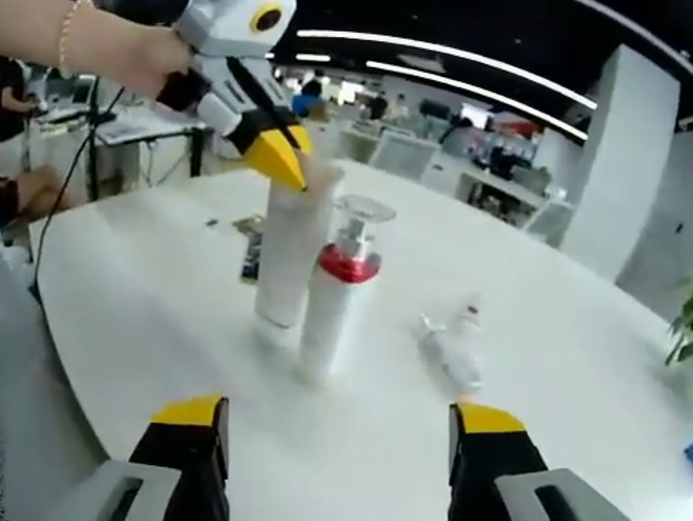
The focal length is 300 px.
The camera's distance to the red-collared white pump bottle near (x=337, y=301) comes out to 8.2 in.
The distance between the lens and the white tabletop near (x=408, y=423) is 9.5 in.
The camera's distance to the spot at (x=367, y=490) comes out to 7.0 in.
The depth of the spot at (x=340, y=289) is 8.1 in.
